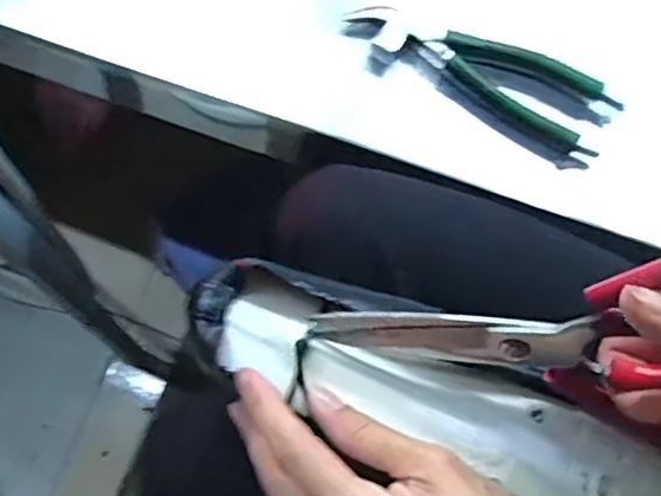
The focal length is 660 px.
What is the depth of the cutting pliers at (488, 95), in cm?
46.0
